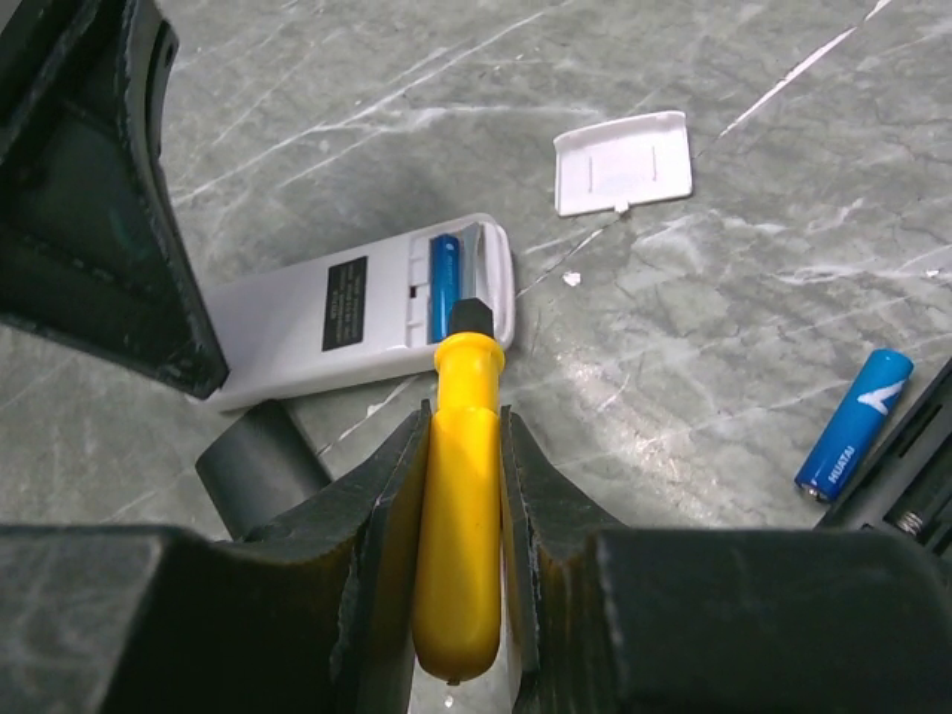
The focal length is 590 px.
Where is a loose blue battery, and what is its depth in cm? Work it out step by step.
Location: (856, 424)
Endpoints: (813, 494), (899, 353)
Size in pixels = sqrt((899 - 813)^2 + (494 - 353)^2) = 165 px
Real size ≈ 4.4 cm
Distance from the camera = focal length * real size / size in pixels = 590 * 4.4 / 165 = 15.7 cm
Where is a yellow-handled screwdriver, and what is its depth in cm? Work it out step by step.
Location: (463, 507)
Endpoints: (452, 682), (469, 333)
Size in pixels = sqrt((469 - 452)^2 + (682 - 333)^2) = 349 px
Real size ≈ 7.7 cm
Distance from the camera = focal length * real size / size in pixels = 590 * 7.7 / 349 = 13.0 cm
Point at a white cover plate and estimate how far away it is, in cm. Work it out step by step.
Location: (625, 162)
Endpoints: (556, 176), (691, 153)
Size in pixels = sqrt((691 - 556)^2 + (176 - 153)^2) = 137 px
Real size ≈ 5.0 cm
Distance from the camera = focal length * real size / size in pixels = 590 * 5.0 / 137 = 21.5 cm
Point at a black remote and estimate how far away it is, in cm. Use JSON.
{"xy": [911, 499], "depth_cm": 13.4}
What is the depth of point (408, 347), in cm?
19.8
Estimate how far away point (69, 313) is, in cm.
17.4
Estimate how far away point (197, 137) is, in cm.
33.4
